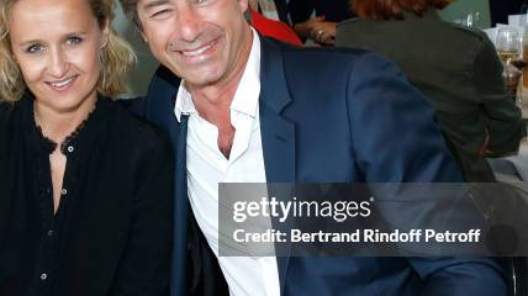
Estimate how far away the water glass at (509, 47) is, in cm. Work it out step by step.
Endpoints: (509, 25), (513, 66)
Actual span ≈ 15.7 cm
Apparent span = sqrt((513 - 509)^2 + (66 - 25)^2) = 41 px
Focal length ≈ 910 px
Depth = focal length * actual span / apparent span = 910 * 15.7 / 41 = 348.5 cm
